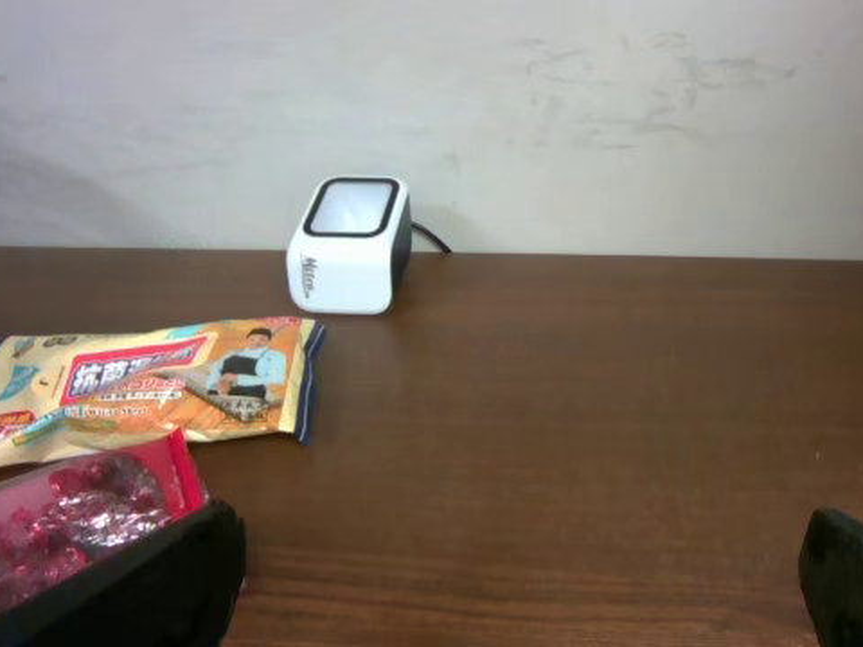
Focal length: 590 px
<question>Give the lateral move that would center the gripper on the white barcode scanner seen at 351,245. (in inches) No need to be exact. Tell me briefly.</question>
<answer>About 6 in to the left.</answer>
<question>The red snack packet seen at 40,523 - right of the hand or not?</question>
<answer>no</answer>
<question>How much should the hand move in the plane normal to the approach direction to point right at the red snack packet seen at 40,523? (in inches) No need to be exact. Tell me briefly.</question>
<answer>It's 8 in to the left and 5 in down.</answer>
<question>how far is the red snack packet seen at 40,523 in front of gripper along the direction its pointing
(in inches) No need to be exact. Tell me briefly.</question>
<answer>Looks like 5 in.</answer>
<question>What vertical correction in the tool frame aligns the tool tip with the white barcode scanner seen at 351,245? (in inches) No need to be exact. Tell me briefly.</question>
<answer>Move 3 in down.</answer>
